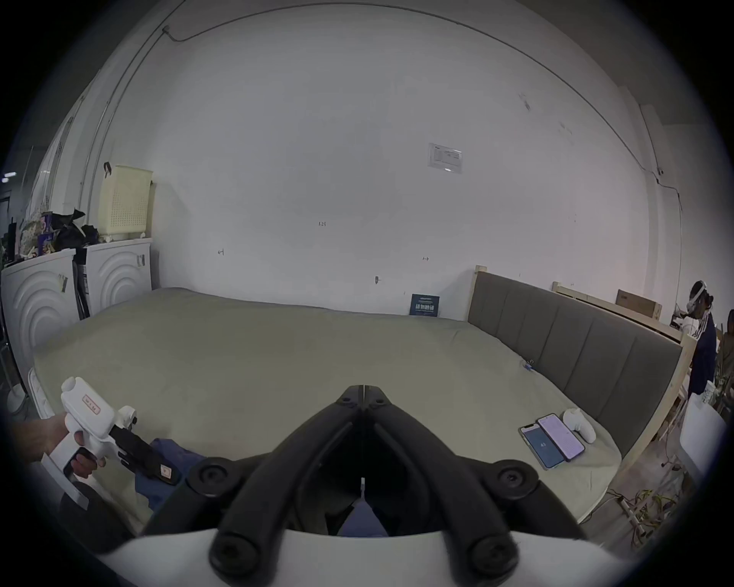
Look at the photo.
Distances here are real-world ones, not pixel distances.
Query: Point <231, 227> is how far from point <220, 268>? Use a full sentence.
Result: Measured in 3D, the distance from point <220, 268> to point <231, 227> is 26.2 centimetres.
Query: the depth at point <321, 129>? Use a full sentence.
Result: The estimated depth of point <321, 129> from the camera is 101.8 centimetres.
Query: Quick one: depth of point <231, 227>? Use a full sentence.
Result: Point <231, 227> appears at a camera distance of 111.3 centimetres.
